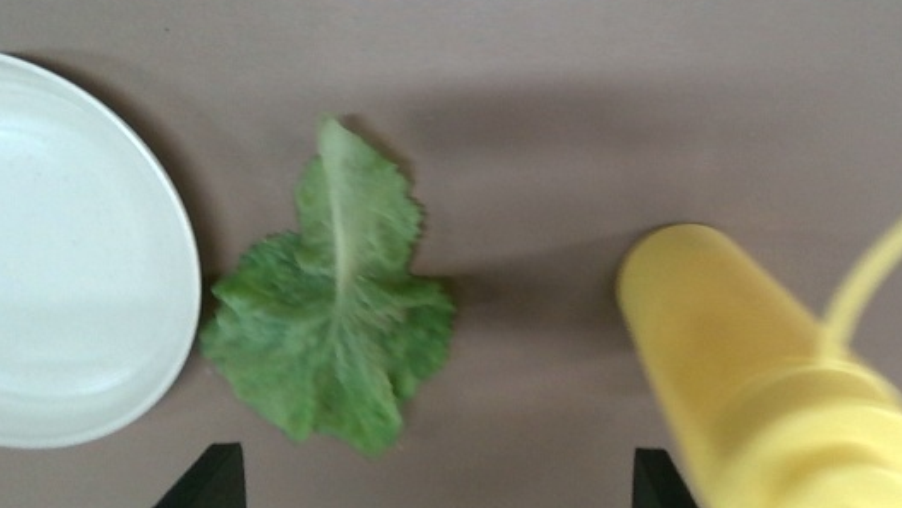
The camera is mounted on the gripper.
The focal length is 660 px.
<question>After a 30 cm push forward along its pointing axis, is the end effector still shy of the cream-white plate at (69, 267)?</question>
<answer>No</answer>
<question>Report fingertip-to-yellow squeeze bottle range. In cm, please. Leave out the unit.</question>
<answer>9.3</answer>
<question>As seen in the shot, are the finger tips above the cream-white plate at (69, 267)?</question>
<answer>No</answer>
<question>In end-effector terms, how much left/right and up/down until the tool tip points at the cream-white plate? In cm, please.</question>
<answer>left 19.8 and up 1.8</answer>
